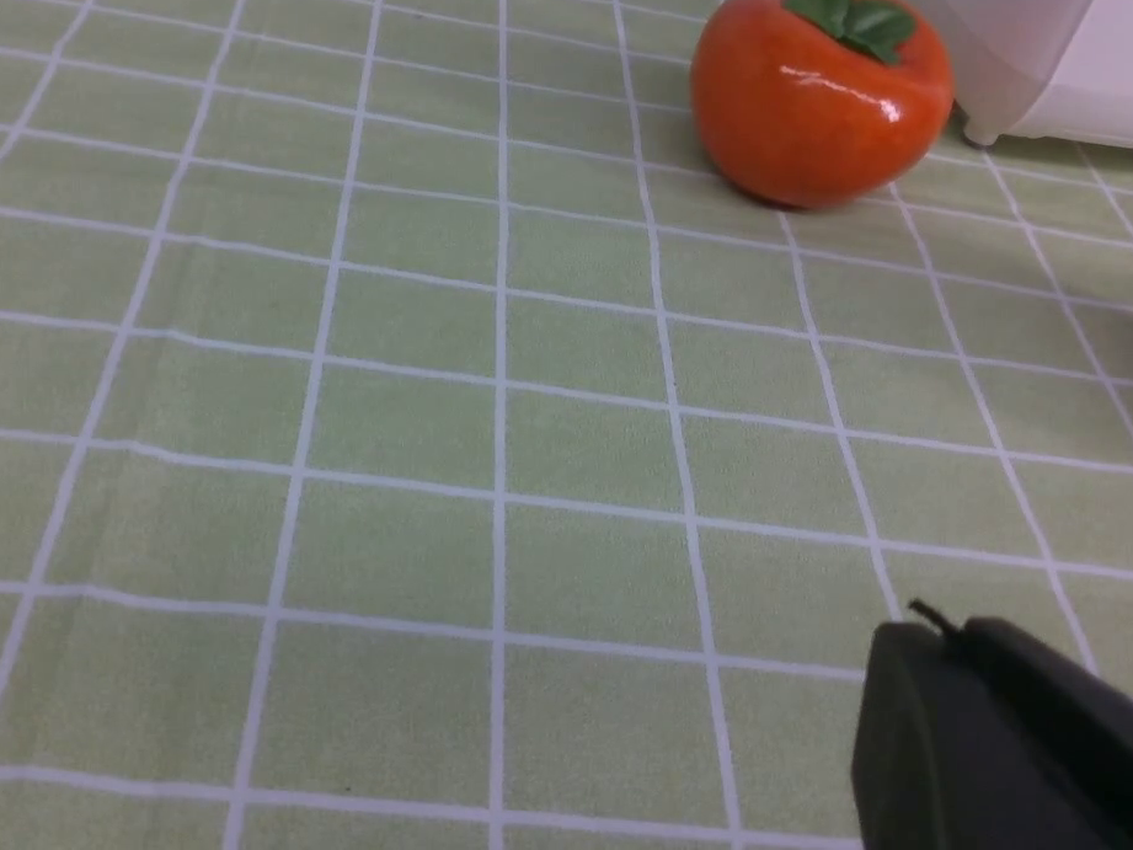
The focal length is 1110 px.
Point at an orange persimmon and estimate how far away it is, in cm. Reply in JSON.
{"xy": [818, 64], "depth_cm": 34.0}
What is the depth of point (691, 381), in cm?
31.2
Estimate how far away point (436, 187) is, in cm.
34.9
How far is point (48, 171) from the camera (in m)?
0.32
